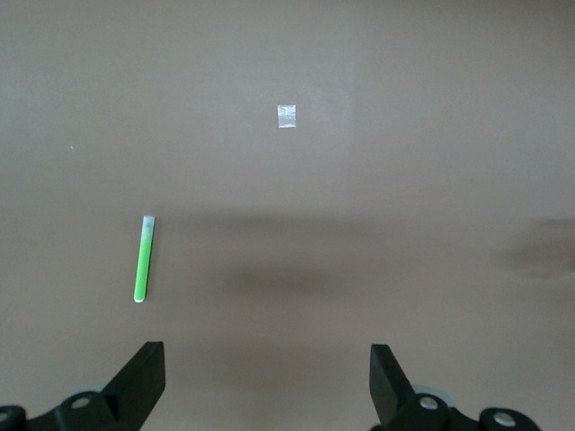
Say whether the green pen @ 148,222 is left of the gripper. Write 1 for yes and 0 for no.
1
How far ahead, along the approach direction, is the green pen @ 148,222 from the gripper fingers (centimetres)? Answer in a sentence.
Along the gripper's pointing direction, the green pen @ 148,222 lies ahead of the fingertips by 34 centimetres.
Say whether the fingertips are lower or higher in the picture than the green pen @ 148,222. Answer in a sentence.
In the picture, the fingertips appear lower than the green pen @ 148,222.
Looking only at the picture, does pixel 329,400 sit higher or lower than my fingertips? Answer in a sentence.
Pixel 329,400 is lower in the picture.
